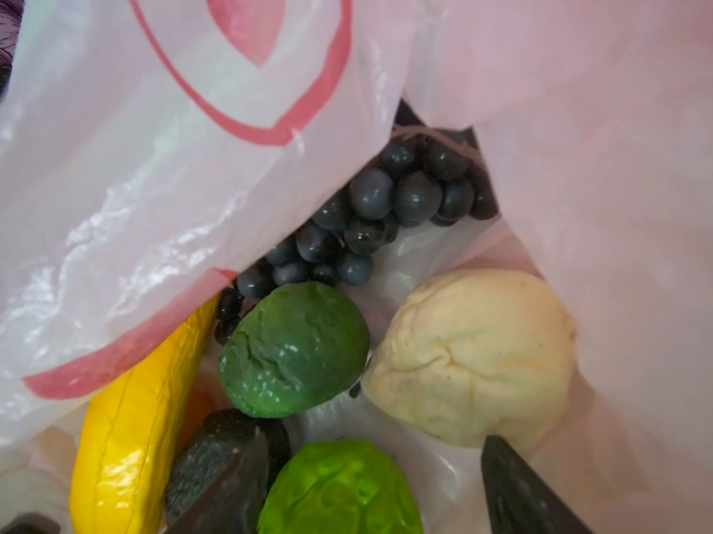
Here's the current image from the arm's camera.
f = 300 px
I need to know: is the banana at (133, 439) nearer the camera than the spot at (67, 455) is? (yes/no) yes
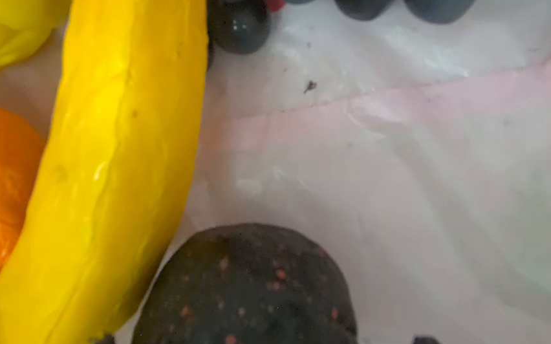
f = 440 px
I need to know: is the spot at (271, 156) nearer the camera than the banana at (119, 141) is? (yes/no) no
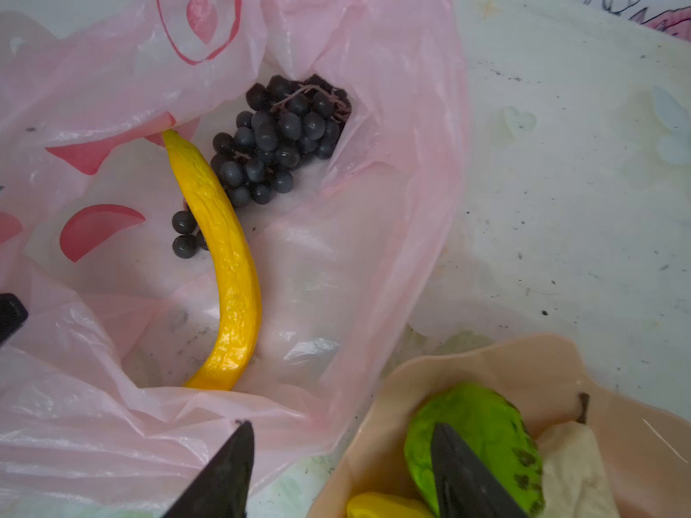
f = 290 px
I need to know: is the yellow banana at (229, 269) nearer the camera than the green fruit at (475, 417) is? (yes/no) no
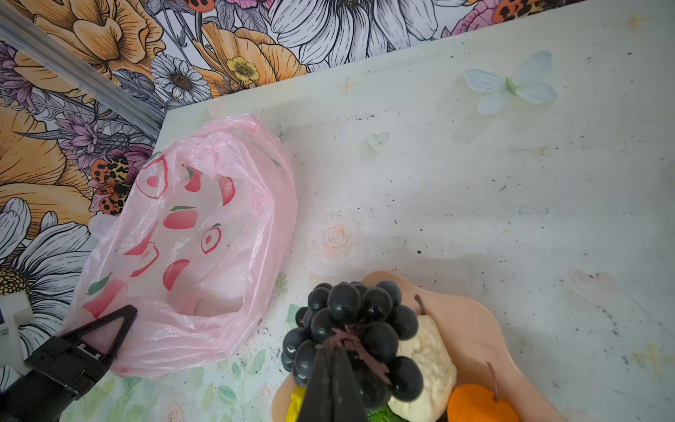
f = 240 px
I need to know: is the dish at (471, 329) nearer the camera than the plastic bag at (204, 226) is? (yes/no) yes
